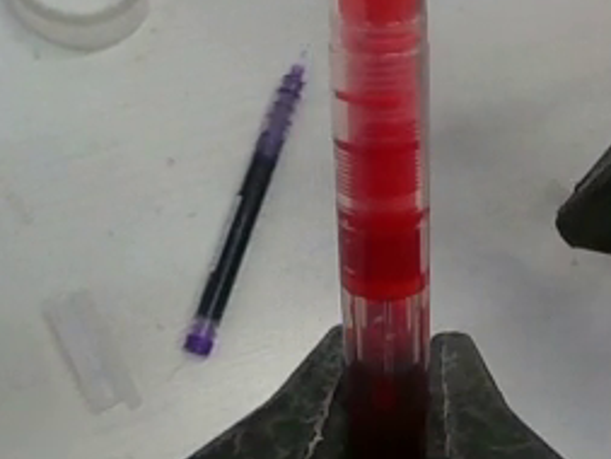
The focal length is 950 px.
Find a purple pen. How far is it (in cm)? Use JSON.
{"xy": [269, 146], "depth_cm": 35.0}
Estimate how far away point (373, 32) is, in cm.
9.1
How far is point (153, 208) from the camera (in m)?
0.339
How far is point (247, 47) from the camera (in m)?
0.365
